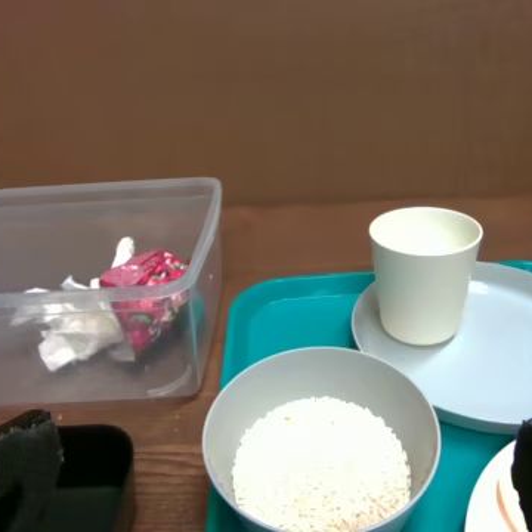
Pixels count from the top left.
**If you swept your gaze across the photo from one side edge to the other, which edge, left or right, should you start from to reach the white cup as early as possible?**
Right

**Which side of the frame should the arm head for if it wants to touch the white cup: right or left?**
Right

